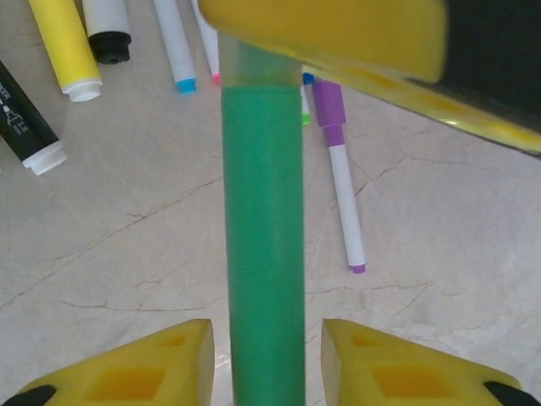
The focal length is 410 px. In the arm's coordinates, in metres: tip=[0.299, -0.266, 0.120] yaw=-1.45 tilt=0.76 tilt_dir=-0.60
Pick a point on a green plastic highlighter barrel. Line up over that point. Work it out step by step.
Green plastic highlighter barrel: at (263, 268)
Spot straight below the gripper: (268, 341)
Gap right in the picture ≈ -0.008 m
Gap up in the picture ≈ 0.018 m
Picture right, in the arm's axes = (cos(yaw), sin(yaw)) = (cos(-1.45), sin(-1.45)) = (0.121, -0.993)
Picture up, in the arm's axes = (-sin(yaw), cos(yaw)) = (0.993, 0.121)
Move = gap right * picture right + gap up * picture up = -0.008 * (0.121, -0.993) + 0.018 * (0.993, 0.121) = (0.017, 0.010) m
New position = tip + move = (0.299, -0.266) + (0.017, 0.010) = (0.316, -0.256) m
Distance to move = sqrt(0.017^2 + 0.010^2) = 0.01972 m
Already lined up (within 0.02 m)? 0.01972 < 0.02, so yes
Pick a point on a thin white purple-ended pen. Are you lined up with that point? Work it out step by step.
Thin white purple-ended pen: at (342, 195)
Spot straight below the gripper: (268, 341)
Gap right in the picture ≈ 0.106 m
Gap up in the picture ≈ 0.042 m
Picture right, in the arm's axes = (cos(yaw), sin(yaw)) = (cos(-1.45), sin(-1.45)) = (0.121, -0.993)
Picture up, in the arm's axes = (-sin(yaw), cos(yaw)) = (0.993, 0.121)
Move = gap right * picture right + gap up * picture up = 0.106 * (0.121, -0.993) + 0.042 * (0.993, 0.121) = (0.055, -0.100) m
New position = tip + move = (0.299, -0.266) + (0.055, -0.100) = (0.354, -0.366) m
Distance to move = sqrt(0.055^2 + (-0.100)^2) = 0.114 m
Lined up (within 0.02 m)? 0.114 >= 0.02, so no
